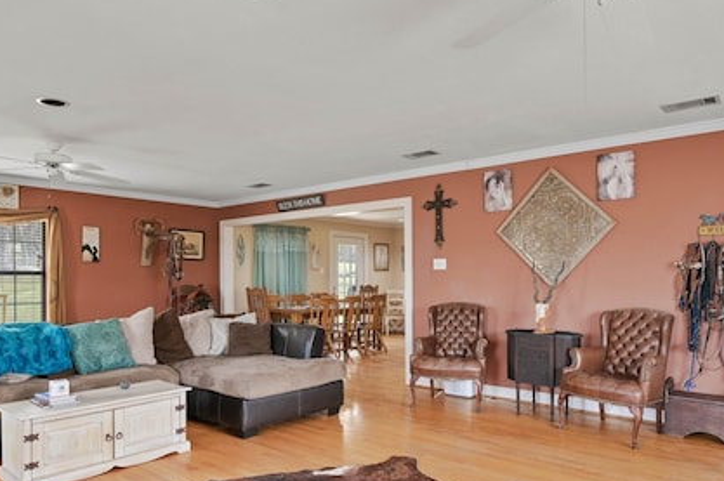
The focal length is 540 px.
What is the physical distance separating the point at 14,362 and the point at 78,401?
0.97 m

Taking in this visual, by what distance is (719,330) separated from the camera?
4019mm

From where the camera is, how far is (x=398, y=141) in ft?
16.2

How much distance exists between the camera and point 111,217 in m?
7.49

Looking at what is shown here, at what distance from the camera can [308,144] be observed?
5074 mm

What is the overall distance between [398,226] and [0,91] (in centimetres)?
901

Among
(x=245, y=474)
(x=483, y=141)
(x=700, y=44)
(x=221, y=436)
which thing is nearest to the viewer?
(x=700, y=44)

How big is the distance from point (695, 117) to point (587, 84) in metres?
1.27

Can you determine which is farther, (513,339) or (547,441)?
(513,339)

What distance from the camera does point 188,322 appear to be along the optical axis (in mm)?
5270

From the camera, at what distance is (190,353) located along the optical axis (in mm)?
5060

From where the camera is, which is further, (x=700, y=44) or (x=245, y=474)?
(x=245, y=474)

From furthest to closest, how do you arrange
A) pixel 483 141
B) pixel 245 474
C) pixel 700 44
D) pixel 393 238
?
pixel 393 238, pixel 483 141, pixel 245 474, pixel 700 44

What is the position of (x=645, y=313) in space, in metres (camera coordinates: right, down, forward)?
(2.31, 0.60, 4.27)

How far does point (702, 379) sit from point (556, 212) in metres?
1.85

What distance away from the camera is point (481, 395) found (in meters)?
5.04

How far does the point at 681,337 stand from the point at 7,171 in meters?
6.66

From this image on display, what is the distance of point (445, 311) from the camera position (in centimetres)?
546

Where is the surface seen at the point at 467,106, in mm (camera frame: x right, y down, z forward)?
(766, -947, 3920)

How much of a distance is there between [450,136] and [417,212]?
58.4 inches

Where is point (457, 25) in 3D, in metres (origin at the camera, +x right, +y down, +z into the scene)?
(0.46, -1.02, 2.65)

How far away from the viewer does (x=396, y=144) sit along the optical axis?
16.6ft

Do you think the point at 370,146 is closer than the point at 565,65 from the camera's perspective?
No
